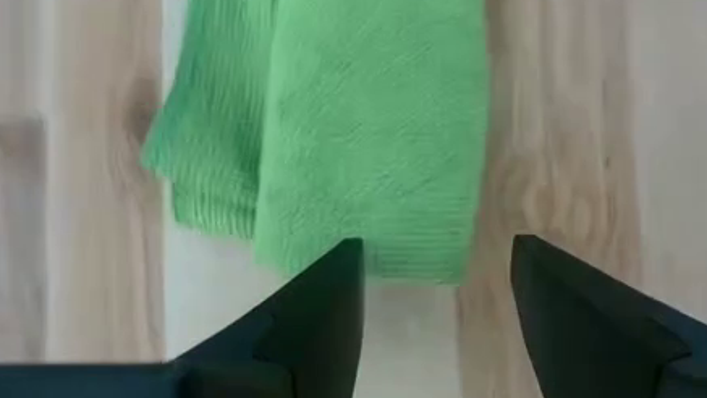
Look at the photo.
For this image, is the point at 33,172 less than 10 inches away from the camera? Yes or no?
Yes.
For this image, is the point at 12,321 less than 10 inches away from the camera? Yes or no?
Yes.
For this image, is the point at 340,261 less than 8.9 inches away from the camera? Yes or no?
Yes.
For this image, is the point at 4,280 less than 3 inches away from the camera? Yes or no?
No.
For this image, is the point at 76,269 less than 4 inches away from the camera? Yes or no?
No.
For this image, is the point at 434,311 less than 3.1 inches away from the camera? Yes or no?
No.
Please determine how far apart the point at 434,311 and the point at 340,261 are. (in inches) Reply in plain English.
I get 2.1 inches.
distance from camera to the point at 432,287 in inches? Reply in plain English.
That's 5.4 inches.
